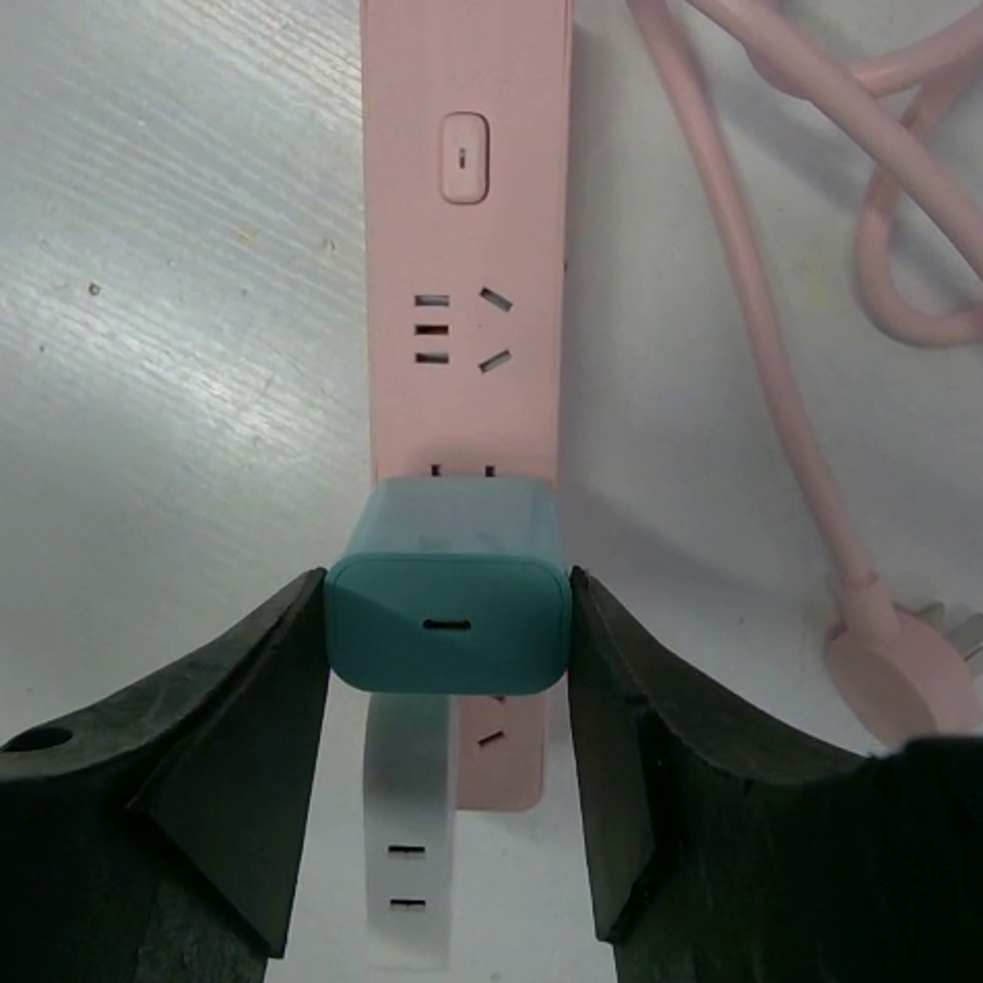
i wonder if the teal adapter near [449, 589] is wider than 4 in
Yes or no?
No

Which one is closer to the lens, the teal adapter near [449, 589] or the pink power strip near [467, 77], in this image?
The teal adapter

